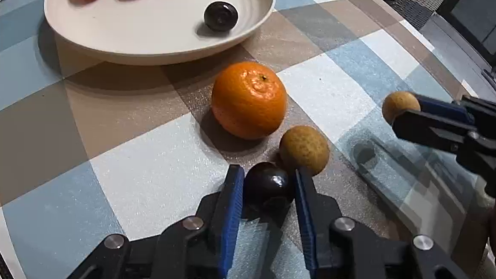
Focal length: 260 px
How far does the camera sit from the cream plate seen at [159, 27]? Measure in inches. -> Maybe 8.1 in.
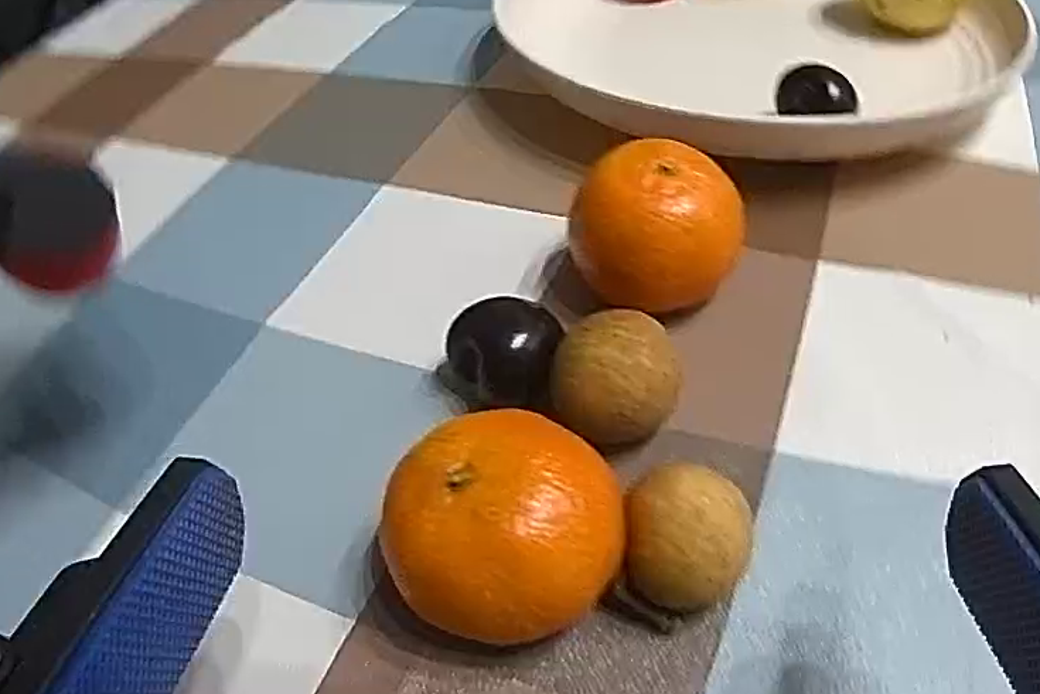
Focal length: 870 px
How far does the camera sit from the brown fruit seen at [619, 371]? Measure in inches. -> Maybe 6.9 in.
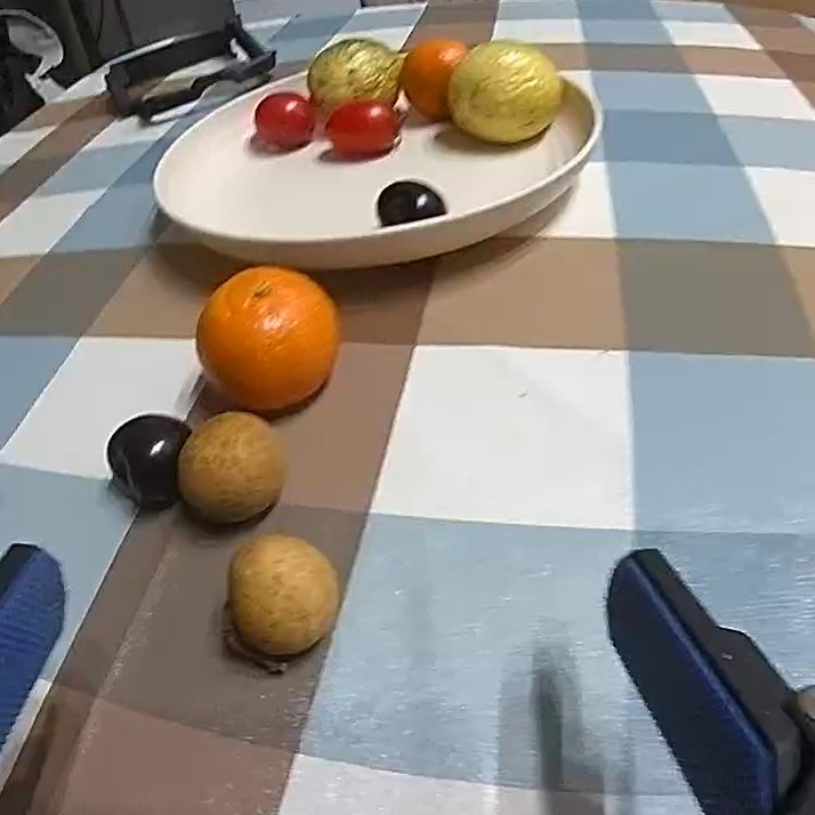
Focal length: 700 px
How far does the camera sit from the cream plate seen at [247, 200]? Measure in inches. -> Maybe 12.8 in.
